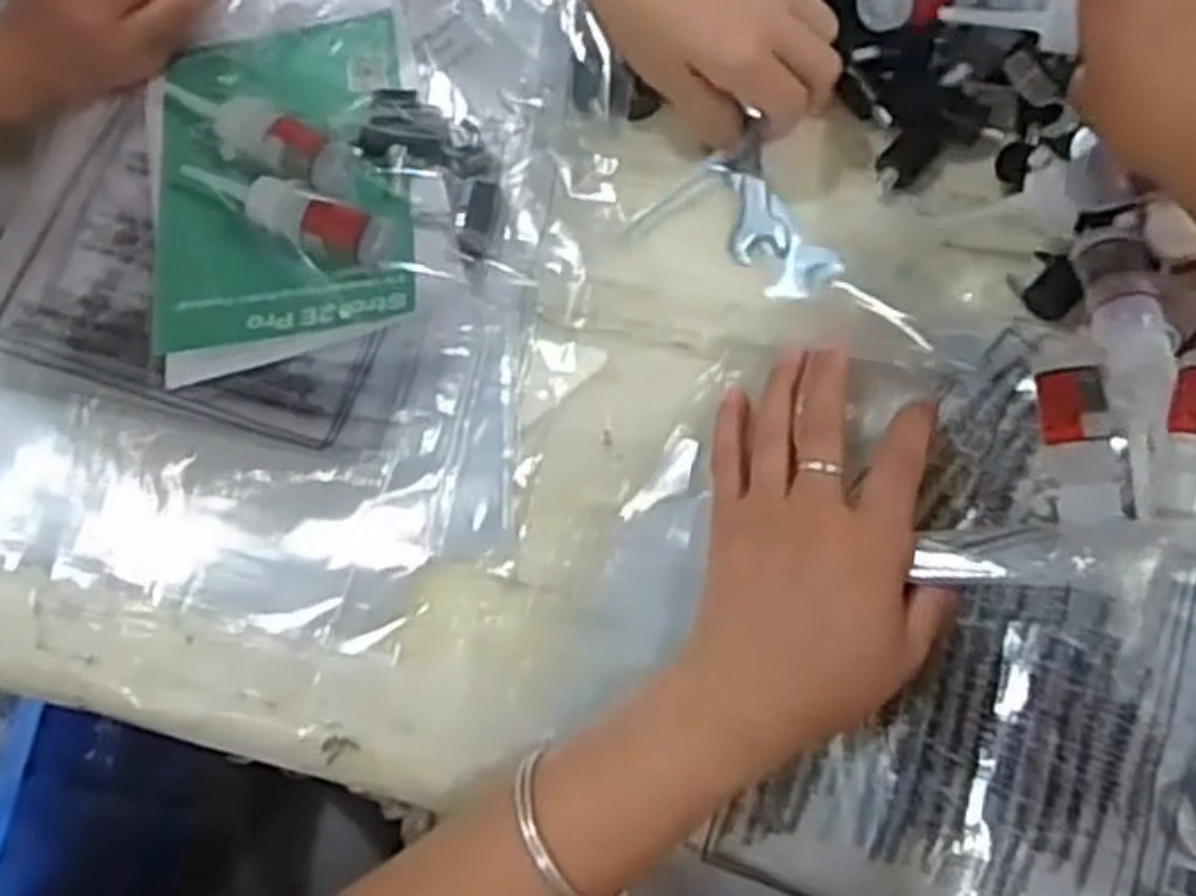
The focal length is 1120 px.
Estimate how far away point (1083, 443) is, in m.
0.44
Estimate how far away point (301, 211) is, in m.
0.51
